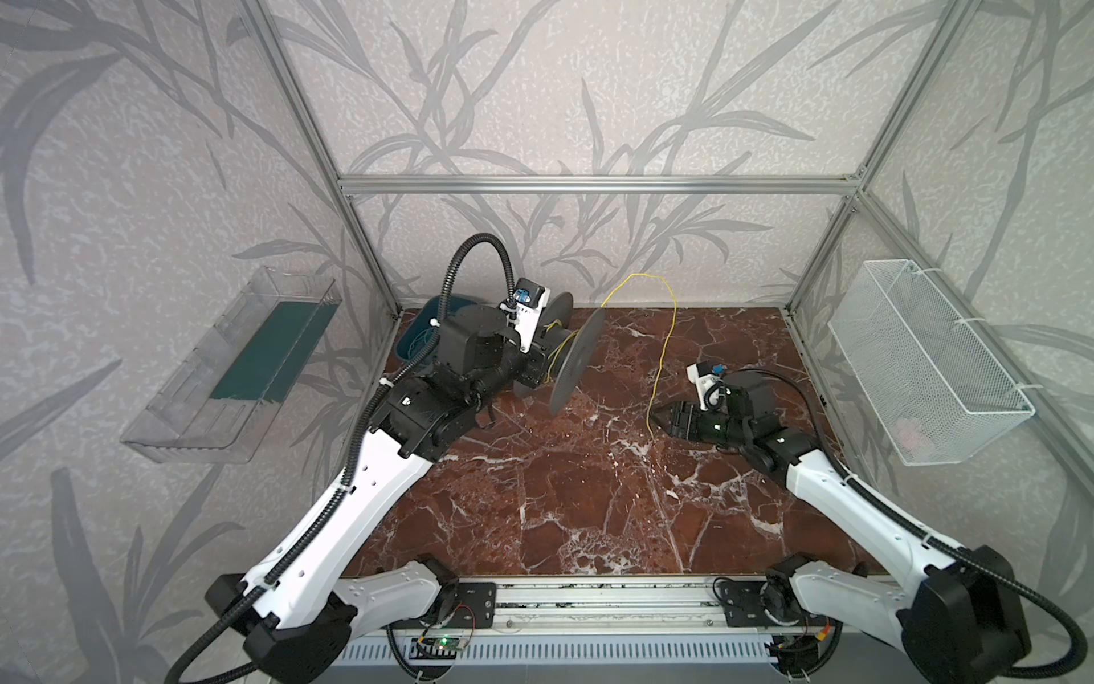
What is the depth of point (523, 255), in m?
1.144
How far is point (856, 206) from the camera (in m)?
0.977
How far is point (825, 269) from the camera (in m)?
1.134
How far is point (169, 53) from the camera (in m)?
0.590
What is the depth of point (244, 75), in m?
0.721
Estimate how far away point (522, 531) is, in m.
0.839
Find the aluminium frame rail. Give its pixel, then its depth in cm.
(350, 187), 95.9 cm
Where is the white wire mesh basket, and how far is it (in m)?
(933, 389), 0.647 m
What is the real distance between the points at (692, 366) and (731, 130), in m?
0.530
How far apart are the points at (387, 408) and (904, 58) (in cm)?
108.0
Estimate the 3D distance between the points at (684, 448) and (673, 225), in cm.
55.7
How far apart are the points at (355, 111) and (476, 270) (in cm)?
45.8
